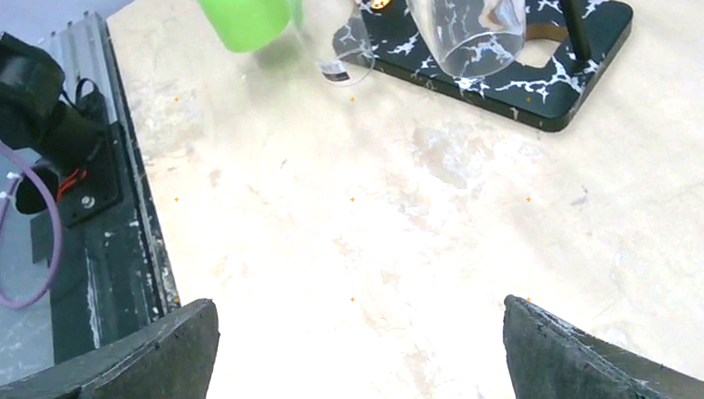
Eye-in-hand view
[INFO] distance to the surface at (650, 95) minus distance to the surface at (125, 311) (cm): -7
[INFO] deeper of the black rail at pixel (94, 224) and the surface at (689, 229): black rail at pixel (94, 224)
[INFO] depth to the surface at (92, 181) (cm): 59
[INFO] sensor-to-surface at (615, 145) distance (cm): 41
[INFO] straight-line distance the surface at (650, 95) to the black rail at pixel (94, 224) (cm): 55
